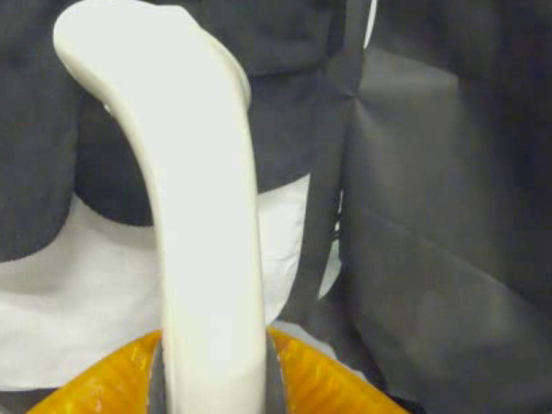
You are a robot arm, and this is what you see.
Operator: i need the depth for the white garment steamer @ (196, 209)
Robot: 12 cm
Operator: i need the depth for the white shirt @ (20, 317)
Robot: 27 cm
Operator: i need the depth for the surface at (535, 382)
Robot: 77 cm
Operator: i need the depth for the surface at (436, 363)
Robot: 98 cm
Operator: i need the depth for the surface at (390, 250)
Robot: 101 cm
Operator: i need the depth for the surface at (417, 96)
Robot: 83 cm
